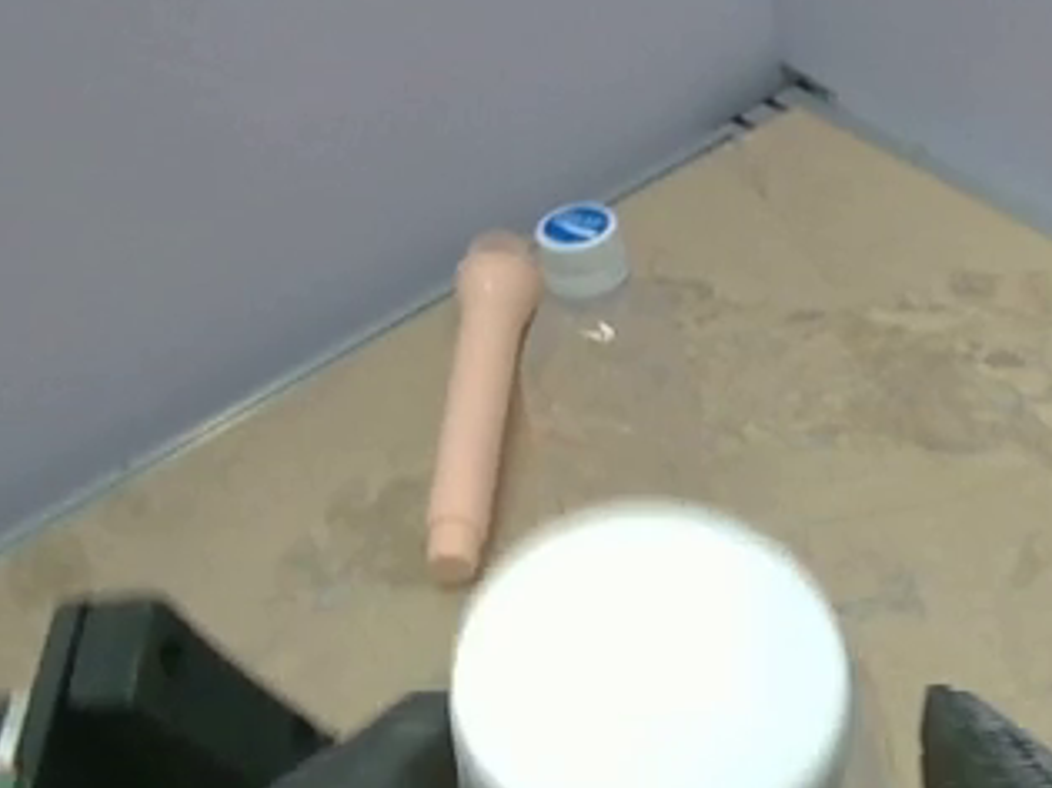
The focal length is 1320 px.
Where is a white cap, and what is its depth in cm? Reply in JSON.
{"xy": [652, 706], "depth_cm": 12.4}
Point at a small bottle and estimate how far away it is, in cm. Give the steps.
Location: (592, 439)
Endpoints: (522, 370), (689, 370)
Apparent size = 689 - 522 = 167 px
Physical size ~ 9.4 cm
Distance from the camera = focal length * physical size / apparent size = 1320 * 9.4 / 167 = 74.3 cm
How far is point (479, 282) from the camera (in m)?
0.732
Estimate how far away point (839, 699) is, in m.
0.127
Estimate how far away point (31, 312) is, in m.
0.699
